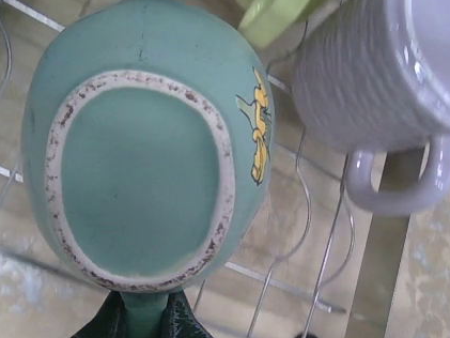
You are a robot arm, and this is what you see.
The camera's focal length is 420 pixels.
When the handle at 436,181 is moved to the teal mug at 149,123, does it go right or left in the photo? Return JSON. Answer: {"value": "left"}
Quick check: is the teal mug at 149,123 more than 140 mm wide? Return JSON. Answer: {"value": false}
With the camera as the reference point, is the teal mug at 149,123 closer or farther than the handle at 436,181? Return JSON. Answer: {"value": "closer"}
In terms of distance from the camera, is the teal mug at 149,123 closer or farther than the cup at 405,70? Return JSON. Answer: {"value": "closer"}
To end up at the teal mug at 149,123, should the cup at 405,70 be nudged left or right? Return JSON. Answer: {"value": "left"}
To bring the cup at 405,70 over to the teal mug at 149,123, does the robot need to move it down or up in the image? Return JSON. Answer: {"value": "down"}
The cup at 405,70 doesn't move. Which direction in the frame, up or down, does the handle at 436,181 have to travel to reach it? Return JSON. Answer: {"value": "up"}
